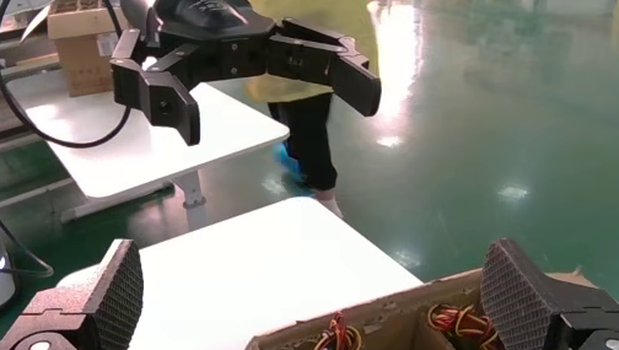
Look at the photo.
Weighing point (50,192) against point (397,122) for camera distance, the nearer is point (50,192).
Weighing point (199,19) against point (421,132) for camera distance, the nearer is point (199,19).
Weighing point (235,183) against point (569,103) for camera distance, the nearer is point (235,183).
In camera coordinates, point (448,344) has a depth of 0.48 metres.
A string stretched from point (50,192) to point (397,122) would measure 1.79 metres.
The Euclidean distance from point (448,344) to point (421,132) measures 2.44 metres.
